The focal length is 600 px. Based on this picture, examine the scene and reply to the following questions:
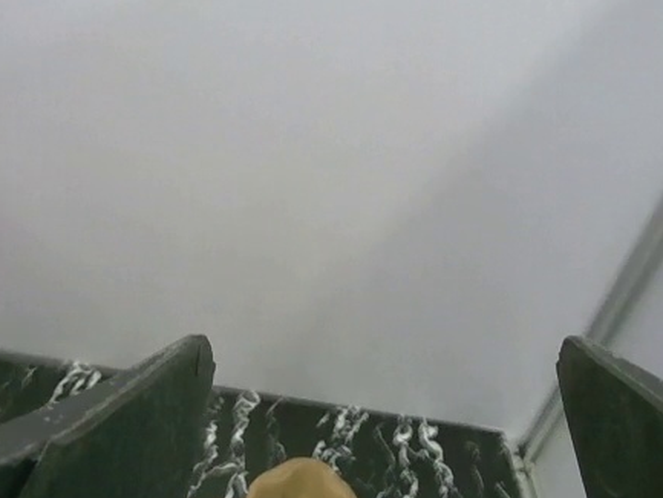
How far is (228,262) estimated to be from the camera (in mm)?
727

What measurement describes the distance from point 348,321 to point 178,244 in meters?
0.227

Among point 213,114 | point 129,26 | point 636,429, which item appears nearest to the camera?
point 636,429

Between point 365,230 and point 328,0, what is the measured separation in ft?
0.819

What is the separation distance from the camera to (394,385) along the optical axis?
2.718ft

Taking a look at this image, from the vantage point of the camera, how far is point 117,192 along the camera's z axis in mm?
682

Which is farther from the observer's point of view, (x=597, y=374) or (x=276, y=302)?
(x=276, y=302)

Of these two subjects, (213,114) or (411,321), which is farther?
(411,321)

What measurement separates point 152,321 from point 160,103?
0.285m

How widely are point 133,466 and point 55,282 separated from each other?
707mm

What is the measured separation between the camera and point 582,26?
0.573 metres

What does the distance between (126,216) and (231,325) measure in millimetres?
187

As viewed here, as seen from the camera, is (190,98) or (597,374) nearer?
(597,374)

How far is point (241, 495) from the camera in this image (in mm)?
693

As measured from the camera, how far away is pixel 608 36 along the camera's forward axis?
1.889 ft

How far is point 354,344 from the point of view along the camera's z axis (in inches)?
31.09

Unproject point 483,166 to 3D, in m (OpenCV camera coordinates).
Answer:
(0.167, -0.091, 0.651)

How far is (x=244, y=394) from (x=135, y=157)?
35.1 cm

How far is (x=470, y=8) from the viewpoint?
22.44 inches

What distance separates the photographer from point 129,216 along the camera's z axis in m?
0.698

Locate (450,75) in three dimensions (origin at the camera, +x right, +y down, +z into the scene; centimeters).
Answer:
(12.1, -17.4, 60.2)

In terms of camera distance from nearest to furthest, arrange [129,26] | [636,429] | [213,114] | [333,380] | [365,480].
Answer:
1. [636,429]
2. [129,26]
3. [213,114]
4. [365,480]
5. [333,380]

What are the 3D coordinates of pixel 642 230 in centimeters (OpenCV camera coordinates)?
(37.1, -2.2, 68.5)
